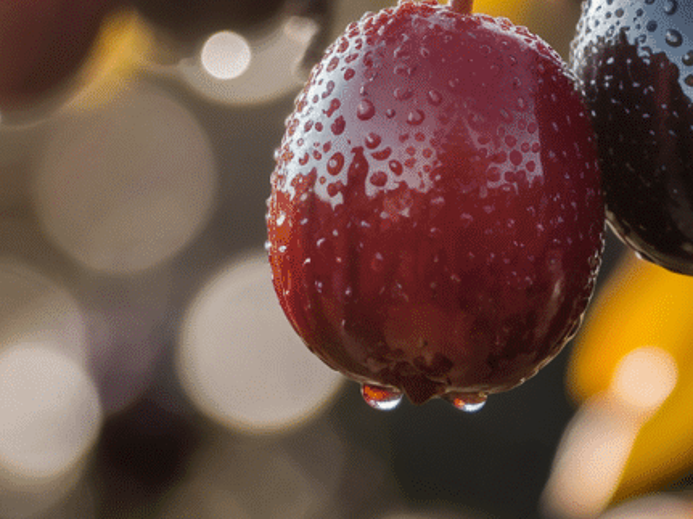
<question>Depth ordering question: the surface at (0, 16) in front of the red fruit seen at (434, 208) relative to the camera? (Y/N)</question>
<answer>N</answer>
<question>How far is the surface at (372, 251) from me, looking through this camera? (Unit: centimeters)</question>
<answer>approx. 7.6 cm</answer>
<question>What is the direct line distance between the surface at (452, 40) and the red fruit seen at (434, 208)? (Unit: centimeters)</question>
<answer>approx. 0.6 cm</answer>
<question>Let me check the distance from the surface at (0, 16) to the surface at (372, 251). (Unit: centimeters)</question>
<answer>approx. 3.6 cm</answer>
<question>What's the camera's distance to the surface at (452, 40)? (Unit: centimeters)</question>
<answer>approx. 7.7 cm</answer>
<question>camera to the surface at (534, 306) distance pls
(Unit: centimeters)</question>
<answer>approx. 7.6 cm</answer>
